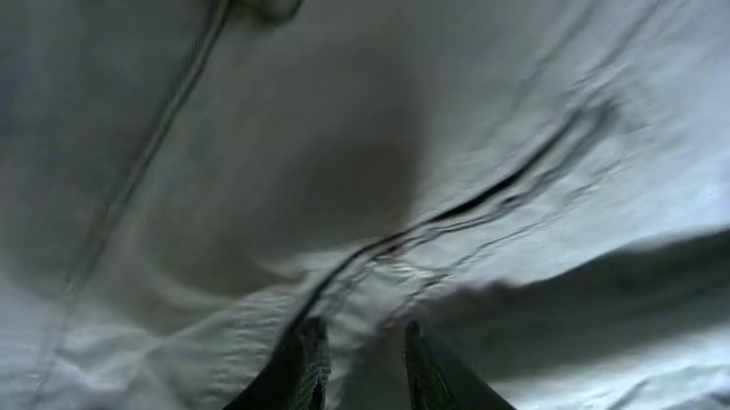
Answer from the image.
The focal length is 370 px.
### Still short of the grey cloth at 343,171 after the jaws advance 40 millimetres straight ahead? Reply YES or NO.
NO.

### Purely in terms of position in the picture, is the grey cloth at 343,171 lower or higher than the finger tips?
Higher.

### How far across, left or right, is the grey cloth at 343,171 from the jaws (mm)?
Left: 5 millimetres.

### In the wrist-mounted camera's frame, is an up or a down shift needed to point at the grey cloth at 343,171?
Up.

